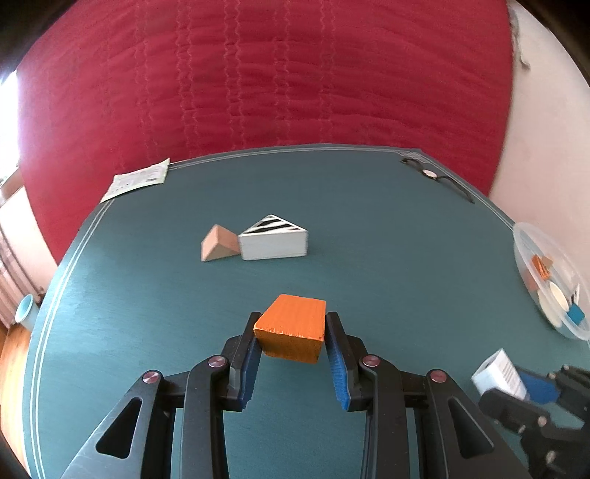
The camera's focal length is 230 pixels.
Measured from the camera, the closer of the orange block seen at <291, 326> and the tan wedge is the orange block.
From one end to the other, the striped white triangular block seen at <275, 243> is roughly 60 mm.
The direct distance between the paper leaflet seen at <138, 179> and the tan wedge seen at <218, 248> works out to 312 mm.
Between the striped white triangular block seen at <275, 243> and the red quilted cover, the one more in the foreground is the striped white triangular block.
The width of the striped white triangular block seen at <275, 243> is 41 mm.
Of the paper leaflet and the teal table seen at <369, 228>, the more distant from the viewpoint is the paper leaflet.
